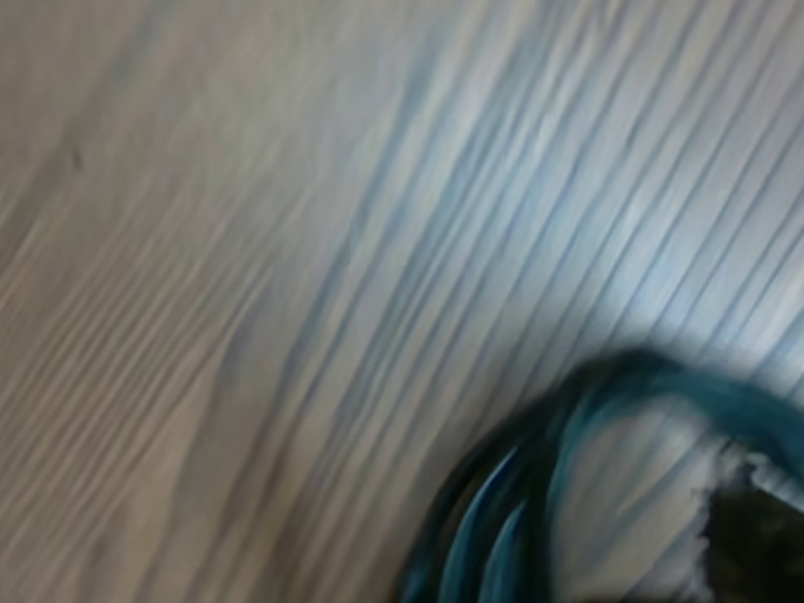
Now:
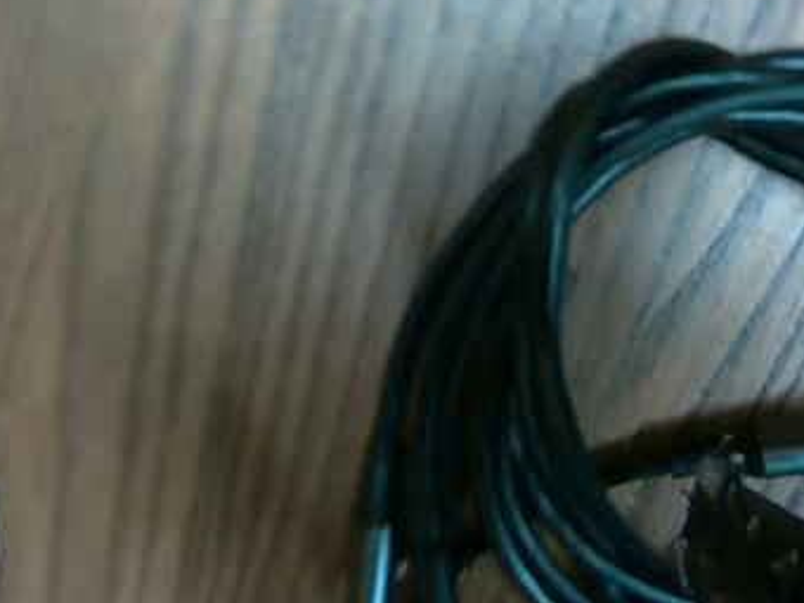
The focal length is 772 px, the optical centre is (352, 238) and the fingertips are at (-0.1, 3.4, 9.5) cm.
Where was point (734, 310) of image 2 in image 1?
[666, 530]
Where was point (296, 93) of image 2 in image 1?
[407, 309]
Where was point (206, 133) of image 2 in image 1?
[340, 319]
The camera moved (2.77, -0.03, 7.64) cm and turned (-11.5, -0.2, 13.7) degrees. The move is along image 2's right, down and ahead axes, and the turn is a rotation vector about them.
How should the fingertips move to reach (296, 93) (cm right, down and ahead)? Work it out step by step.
Same point in image 1: (407, 309)
Lens distortion: small
Without the rotation = (407, 309) rotated by (11.5, 0.2, -13.7) degrees = (407, 140)
Parallax in x = 407 - 296 = 111 px
Pixels from centre = 407 - 352 = 55 px
Depth = (focal length * move right - pixels from centre * move ahead) / parallax = (772 * 2.77 - 55 * 7.64) / 111 = (2138.44 - 420.2) / 111 = 1718.24 / 111 = 15.5 cm
Right of the camera = (x - centre x) * depth / focal length = (296 - 352) * 15.5 / 772 = -1.1 cm
Down from the camera = (y - centre y) * depth / focal length = (93 - 238) * 15.5 / 772 = -2.9 cm
Offset = (right, down, depth) - fingertips = (-1.1, -2.9, 15.5) - (-0.1, 3.4, 9.5) = (-1.0, -6.3, 6.0) cm
Between the fingers? no
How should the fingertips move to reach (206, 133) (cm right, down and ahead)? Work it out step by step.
Same point in image 1: (340, 319)
Lens distortion: small
Without the rotation = (340, 319) rotated by (11.5, 0.2, -13.7) degrees = (344, 165)
Parallax in x = 344 - 206 = 138 px
Pixels from centre = 344 - 352 = -8 px
Depth = (focal length * move right - pixels from centre * move ahead) / parallax = (772 * 2.77 - (-8) * 7.64) / 138 = (2138.44 - (-61.12)) / 138 = 2199.56 / 138 = 15.9 cm
Right of the camera = (x - centre x) * depth / focal length = (206 - 352) * 15.9 / 772 = -3.0 cm
Down from the camera = (y - centre y) * depth / focal length = (133 - 238) * 15.9 / 772 = -2.2 cm
Offset = (right, down, depth) - fingertips = (-3.0, -2.2, 15.9) - (-0.1, 3.4, 9.5) = (-2.9, -5.6, 6.4) cm
Between the fingers? no
